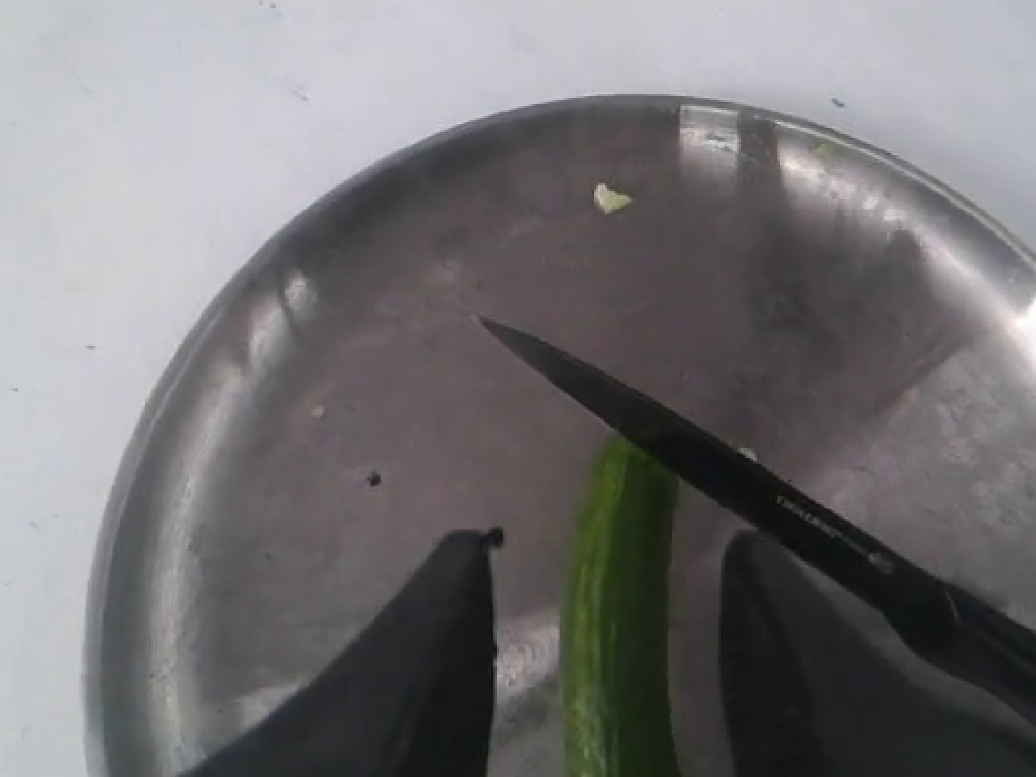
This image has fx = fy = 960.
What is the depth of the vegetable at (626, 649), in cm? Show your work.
Physical size ≈ 2.3 cm
Opposite edges: (560, 653), (666, 647)
Apparent size = √((666 - 560)² + (653 - 647)²) = 106 px
Distance = focal length · physical size / apparent size = 960 · 2.3 / 106 = 20.8 cm
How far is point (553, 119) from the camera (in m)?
0.276
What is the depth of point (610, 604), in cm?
21.0
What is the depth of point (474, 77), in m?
0.300
